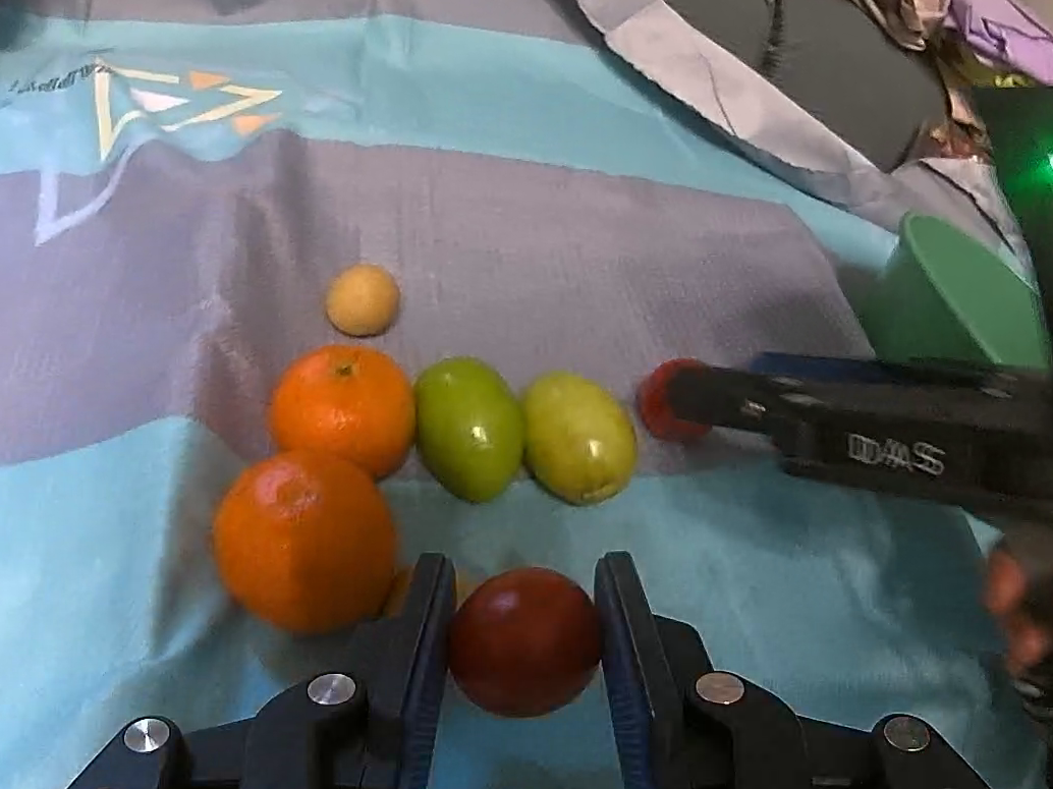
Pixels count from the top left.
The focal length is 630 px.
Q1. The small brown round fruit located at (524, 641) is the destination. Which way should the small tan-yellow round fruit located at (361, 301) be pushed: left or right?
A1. right

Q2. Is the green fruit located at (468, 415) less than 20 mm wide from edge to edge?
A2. no

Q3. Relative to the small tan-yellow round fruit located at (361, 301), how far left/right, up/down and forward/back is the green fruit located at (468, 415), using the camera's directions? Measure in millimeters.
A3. right by 42 mm, then down by 40 mm, then back by 31 mm

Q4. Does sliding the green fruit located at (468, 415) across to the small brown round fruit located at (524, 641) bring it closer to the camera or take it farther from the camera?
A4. closer

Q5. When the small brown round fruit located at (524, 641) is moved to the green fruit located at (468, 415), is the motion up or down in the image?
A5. up

